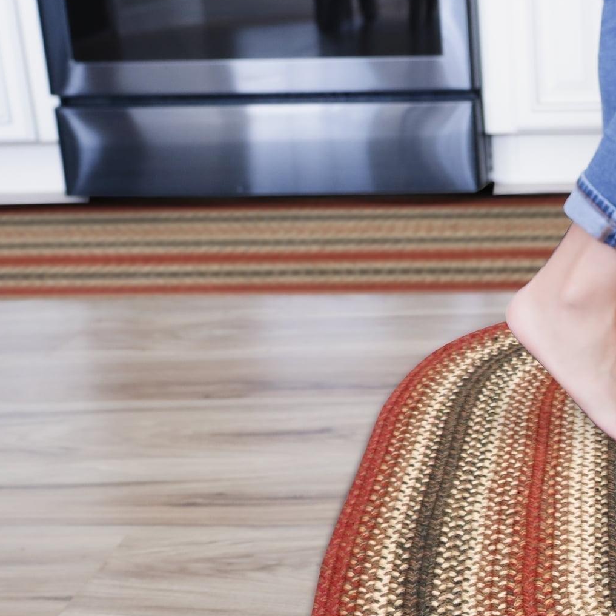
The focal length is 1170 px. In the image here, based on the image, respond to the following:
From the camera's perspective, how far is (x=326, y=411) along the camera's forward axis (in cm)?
114

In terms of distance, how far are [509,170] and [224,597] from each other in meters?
1.18

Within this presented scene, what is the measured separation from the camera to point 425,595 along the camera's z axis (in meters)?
0.81

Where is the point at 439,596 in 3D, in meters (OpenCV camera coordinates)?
(0.09, 0.20, 0.81)

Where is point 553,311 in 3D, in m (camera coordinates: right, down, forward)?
(0.20, 0.00, 0.95)

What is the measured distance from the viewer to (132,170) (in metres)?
1.94

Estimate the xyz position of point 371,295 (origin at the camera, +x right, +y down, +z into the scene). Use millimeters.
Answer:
(80, -16, 1462)

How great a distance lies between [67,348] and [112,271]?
29 cm

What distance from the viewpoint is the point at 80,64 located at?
6.24 ft

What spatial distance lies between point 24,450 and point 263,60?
0.91m

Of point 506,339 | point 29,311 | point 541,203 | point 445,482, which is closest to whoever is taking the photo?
point 445,482

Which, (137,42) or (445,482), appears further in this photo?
(137,42)

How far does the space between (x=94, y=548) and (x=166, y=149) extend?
1.08 metres

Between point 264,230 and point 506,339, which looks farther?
point 264,230

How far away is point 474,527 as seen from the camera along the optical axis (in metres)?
0.89

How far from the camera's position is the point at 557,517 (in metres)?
0.89

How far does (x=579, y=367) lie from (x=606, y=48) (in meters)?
0.27

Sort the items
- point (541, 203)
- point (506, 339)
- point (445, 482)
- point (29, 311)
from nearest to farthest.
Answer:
point (445, 482) < point (506, 339) < point (29, 311) < point (541, 203)

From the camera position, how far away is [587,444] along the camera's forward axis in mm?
995

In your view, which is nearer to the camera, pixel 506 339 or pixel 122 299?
pixel 506 339

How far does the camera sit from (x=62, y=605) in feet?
2.82

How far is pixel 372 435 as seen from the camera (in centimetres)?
107

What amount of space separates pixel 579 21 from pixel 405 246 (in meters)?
0.45
